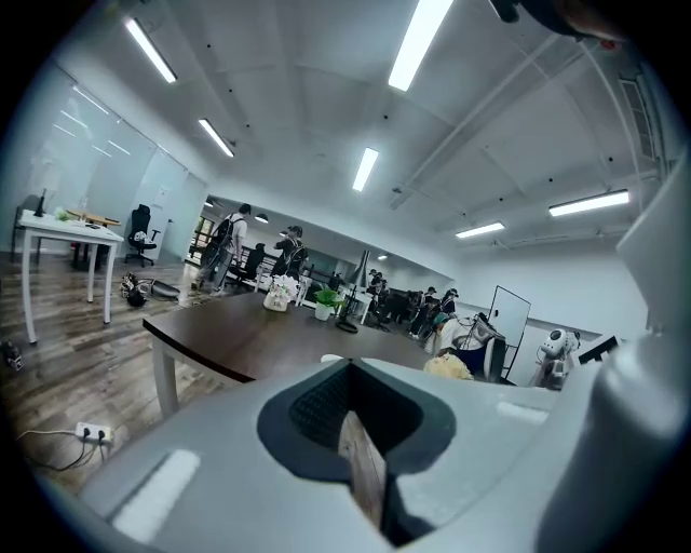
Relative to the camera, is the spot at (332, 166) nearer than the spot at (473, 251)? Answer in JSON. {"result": true}
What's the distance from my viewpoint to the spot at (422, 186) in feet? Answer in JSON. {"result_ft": 9.7}
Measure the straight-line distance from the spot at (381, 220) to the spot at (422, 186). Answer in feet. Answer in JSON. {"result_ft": 4.7}
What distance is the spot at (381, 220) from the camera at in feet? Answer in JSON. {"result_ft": 13.7}
